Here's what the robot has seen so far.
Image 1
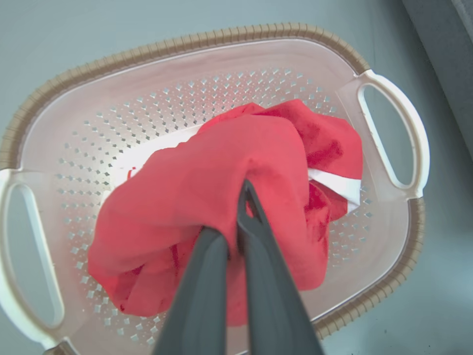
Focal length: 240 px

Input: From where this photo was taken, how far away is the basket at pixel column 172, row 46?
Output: 7.3 in.
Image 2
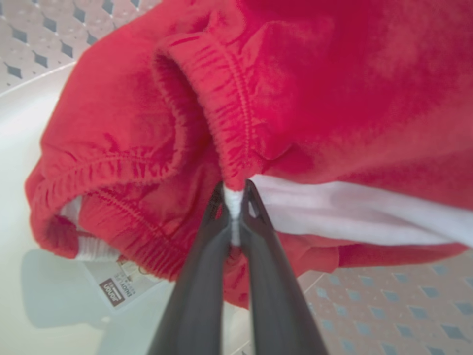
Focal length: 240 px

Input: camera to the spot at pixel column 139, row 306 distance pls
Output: 6.2 in.
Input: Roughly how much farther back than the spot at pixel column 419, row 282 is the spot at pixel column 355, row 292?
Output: 0.8 in.
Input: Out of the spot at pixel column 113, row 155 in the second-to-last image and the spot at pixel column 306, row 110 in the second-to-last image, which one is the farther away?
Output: The spot at pixel column 113, row 155 in the second-to-last image.
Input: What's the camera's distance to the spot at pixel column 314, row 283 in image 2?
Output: 6.4 in.
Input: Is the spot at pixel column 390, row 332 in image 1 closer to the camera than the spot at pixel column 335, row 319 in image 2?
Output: No.
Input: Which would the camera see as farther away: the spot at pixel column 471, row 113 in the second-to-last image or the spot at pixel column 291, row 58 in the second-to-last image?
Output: The spot at pixel column 471, row 113 in the second-to-last image.
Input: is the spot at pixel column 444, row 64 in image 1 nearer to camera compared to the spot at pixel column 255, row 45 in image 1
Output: No.
